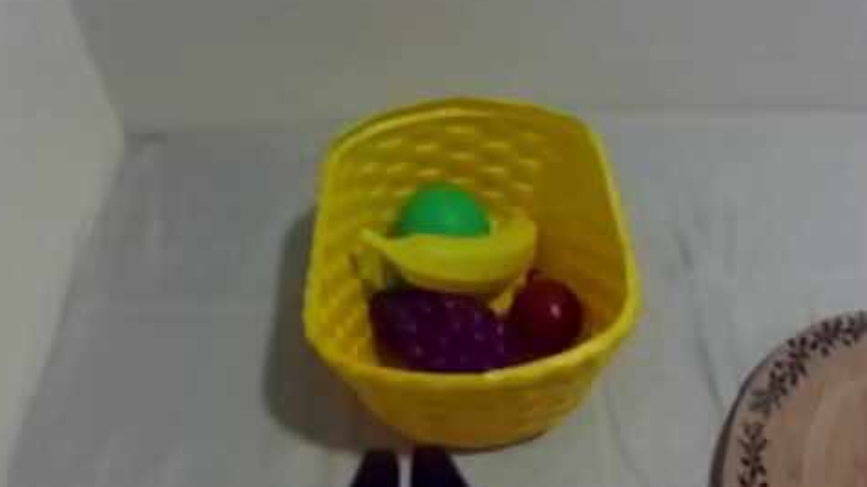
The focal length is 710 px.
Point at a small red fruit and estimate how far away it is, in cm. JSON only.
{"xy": [548, 316], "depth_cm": 45.7}
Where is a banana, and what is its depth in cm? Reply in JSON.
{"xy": [453, 258], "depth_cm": 44.7}
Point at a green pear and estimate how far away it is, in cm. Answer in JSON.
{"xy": [440, 212], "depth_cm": 48.9}
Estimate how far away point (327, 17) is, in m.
0.60
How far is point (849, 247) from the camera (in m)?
0.49
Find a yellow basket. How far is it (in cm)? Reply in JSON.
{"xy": [477, 402], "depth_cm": 36.2}
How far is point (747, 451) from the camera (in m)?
0.39
